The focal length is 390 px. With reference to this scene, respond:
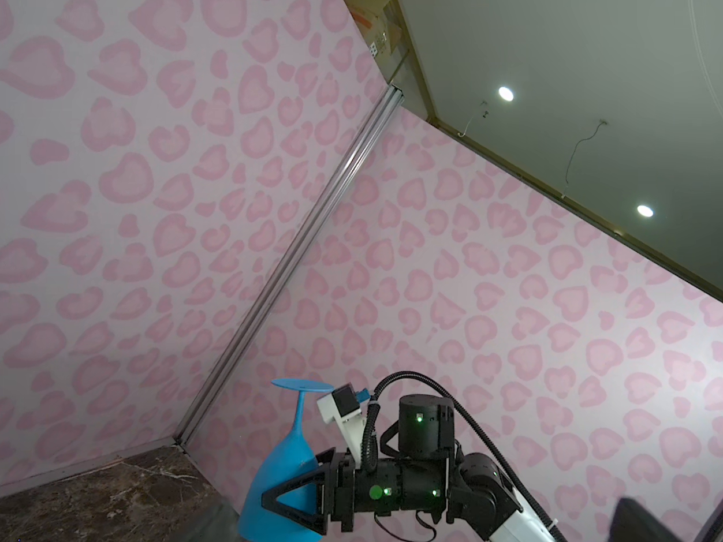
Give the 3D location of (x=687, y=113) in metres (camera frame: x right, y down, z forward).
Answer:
(1.635, -0.738, 1.755)

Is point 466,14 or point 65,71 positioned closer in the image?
point 65,71

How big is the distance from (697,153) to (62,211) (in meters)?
2.652

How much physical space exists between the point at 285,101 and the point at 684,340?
0.871m

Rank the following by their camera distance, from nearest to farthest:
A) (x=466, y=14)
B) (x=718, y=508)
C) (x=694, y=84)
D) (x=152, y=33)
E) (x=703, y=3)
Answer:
(x=152, y=33) < (x=718, y=508) < (x=703, y=3) < (x=694, y=84) < (x=466, y=14)

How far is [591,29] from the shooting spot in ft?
5.797

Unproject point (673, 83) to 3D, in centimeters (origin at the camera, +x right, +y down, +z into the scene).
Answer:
(148.4, -83.2, 168.0)

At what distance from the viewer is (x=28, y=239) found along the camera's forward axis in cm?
56.2

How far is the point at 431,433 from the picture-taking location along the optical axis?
0.439 meters

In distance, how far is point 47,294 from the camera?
61.4 cm

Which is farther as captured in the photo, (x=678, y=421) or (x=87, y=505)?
(x=87, y=505)

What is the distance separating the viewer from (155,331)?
798 mm

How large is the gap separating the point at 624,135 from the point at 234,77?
2.408m

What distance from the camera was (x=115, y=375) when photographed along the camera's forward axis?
2.554 feet

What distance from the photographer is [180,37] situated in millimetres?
576

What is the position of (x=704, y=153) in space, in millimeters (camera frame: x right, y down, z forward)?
(1860, -600, 1870)

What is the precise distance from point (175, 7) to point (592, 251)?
793 mm

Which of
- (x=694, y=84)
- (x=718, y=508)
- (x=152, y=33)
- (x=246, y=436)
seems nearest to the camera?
(x=152, y=33)

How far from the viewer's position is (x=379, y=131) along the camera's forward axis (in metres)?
0.941

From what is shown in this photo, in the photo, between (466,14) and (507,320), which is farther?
(466,14)

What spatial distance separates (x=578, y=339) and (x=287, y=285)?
685 millimetres

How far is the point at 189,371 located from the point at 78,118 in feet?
1.844

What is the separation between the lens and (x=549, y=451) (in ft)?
2.394
